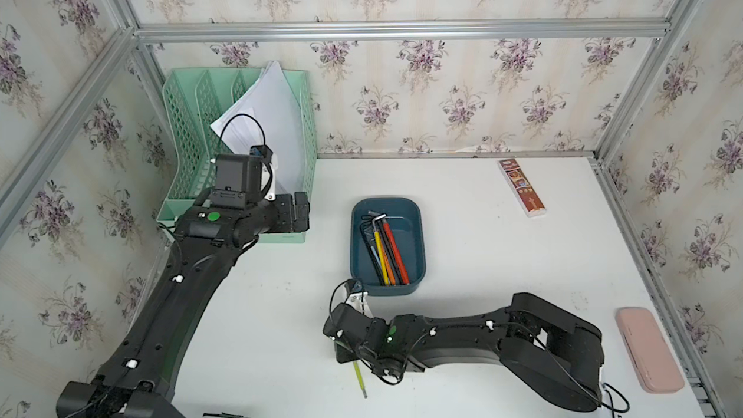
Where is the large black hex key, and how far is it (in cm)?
(367, 230), 106.4 cm
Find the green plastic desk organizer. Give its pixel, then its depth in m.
(195, 99), 0.999 m
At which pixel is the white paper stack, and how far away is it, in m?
(268, 112), 0.949 m
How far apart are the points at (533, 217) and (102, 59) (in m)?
1.017
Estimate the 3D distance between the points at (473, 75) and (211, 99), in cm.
66.0
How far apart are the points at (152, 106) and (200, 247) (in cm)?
73.0
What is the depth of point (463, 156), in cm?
125.4
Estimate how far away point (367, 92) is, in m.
1.129
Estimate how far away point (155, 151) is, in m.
1.090
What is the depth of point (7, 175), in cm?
65.7
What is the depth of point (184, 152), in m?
1.103
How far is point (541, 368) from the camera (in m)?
0.474
